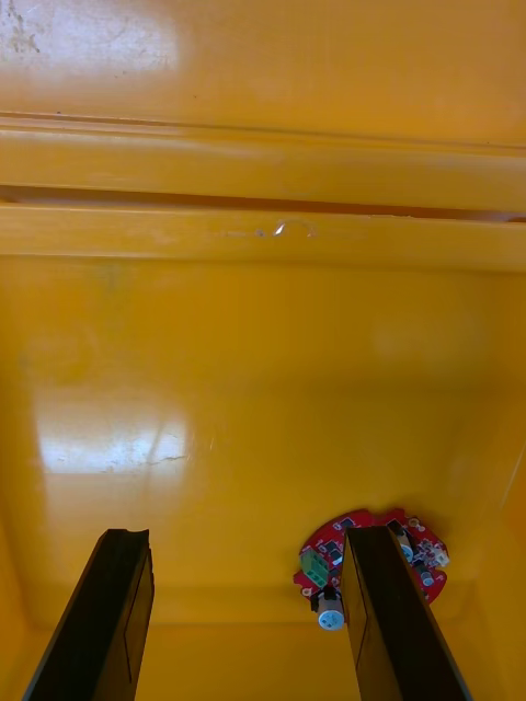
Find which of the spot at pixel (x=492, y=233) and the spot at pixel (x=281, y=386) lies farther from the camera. the spot at pixel (x=281, y=386)
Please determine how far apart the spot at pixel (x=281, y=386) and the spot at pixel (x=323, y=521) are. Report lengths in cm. about 9.9 centimeters
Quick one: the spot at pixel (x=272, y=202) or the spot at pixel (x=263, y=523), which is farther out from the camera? the spot at pixel (x=263, y=523)
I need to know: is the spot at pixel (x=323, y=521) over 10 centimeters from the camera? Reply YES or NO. YES
